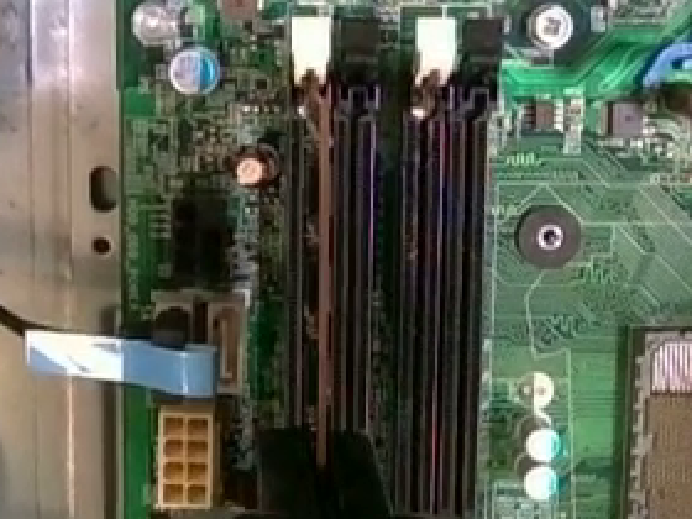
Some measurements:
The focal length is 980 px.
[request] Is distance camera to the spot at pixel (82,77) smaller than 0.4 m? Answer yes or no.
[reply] Yes.
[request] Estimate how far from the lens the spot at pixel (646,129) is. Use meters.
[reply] It's about 0.188 m away.
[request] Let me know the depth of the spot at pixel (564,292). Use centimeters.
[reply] Estimated at 19.3 cm.
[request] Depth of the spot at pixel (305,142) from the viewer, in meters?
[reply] The depth is 0.174 m.
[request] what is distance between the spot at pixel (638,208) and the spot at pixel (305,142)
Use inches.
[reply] Close to 2.6 in.
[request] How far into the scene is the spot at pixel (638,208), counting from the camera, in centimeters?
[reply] I'd estimate 19.1 cm.
